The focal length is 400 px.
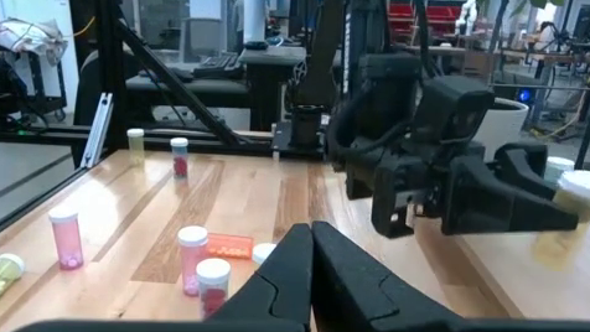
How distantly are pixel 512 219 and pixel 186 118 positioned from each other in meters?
0.731

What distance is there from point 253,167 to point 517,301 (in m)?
0.501

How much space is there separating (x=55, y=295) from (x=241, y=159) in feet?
1.506

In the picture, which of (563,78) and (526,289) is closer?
(526,289)

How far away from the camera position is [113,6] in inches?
27.19

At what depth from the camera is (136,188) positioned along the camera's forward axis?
0.628 m

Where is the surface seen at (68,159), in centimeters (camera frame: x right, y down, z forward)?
(-47.9, -1.5, 81.9)

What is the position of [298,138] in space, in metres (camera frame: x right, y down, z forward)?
(0.004, -0.054, 0.784)

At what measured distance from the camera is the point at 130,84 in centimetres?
80.7

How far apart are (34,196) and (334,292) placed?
2.274ft

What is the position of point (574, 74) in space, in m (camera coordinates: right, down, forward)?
(2.639, -0.864, 3.959)

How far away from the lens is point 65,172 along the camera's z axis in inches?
29.54

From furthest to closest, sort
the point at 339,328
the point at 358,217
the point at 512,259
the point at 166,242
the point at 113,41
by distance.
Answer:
the point at 113,41
the point at 358,217
the point at 166,242
the point at 512,259
the point at 339,328

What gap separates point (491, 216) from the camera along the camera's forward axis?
290 mm

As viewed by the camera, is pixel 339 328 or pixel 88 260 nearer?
pixel 339 328

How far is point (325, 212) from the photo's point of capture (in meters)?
0.584

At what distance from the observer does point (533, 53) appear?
4.011 meters

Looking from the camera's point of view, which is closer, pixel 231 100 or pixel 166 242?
pixel 166 242

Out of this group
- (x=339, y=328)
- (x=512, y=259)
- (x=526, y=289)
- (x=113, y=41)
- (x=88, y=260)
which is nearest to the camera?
(x=339, y=328)

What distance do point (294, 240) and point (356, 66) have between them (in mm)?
353

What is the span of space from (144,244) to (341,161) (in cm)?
25.3

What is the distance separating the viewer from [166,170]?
71.3 cm

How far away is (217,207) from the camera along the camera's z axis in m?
0.578
